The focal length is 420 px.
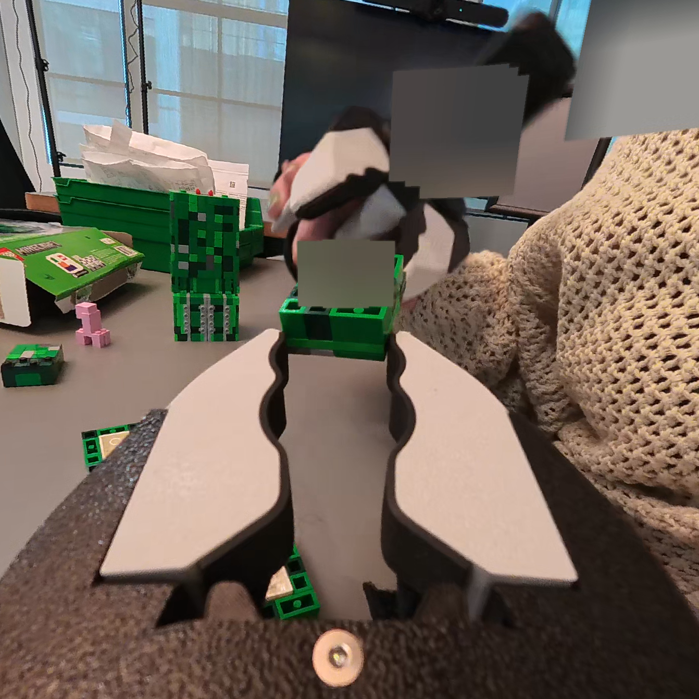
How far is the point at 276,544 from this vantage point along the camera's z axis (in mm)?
71

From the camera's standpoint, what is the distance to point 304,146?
9.165 feet

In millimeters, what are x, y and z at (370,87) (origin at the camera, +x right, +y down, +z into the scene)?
(109, -1645, 2739)

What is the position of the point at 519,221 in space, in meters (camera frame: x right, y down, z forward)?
(1.425, -1.081, 3.718)

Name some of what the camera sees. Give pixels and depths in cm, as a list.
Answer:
- green Lego block [334,332]: 12.6 cm
- small dark green block [31,364]: 30.7 cm
- pink pig [91,326]: 38.6 cm

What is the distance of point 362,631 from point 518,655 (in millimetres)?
18

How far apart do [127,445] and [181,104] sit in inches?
181.87

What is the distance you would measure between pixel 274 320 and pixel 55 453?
1.064 ft

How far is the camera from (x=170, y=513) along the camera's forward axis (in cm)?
6.8

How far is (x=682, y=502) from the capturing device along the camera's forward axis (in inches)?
8.20

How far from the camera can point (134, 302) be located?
21.11 inches

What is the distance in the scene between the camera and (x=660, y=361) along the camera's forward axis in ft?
0.659

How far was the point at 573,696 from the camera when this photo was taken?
4.6cm

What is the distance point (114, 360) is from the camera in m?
0.372

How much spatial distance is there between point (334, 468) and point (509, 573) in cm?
21.3
